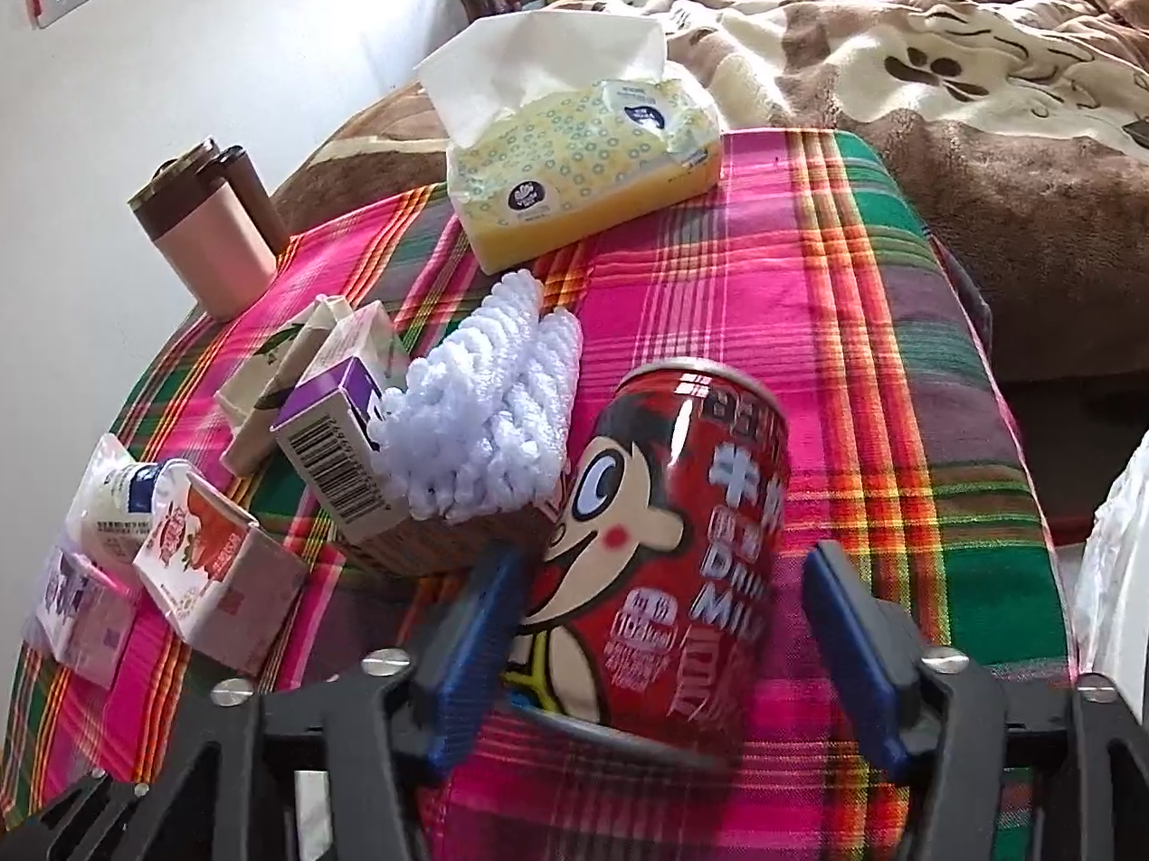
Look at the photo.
To bring the tissue pack located at x=579, y=175 toward the pink mug located at x=203, y=240, should the gripper drag it rightward in the image?
no
Turn the picture a quarter turn counterclockwise: would the pink mug located at x=203, y=240 be above or below the tissue pack located at x=579, y=175?
below
